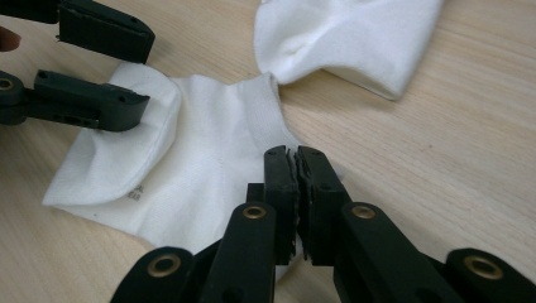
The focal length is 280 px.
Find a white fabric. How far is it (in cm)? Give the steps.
Location: (358, 38)
Endpoints: (255, 49), (424, 49)
Span in the image = 424 − 255 = 169 px
Actual span ≈ 7.4 cm
Depth = focal length × actual span / span in the image = 280 × 7.4 / 169 = 12.3 cm
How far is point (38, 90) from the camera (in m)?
0.102
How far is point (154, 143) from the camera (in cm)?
11.2
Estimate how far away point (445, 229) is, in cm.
9.8
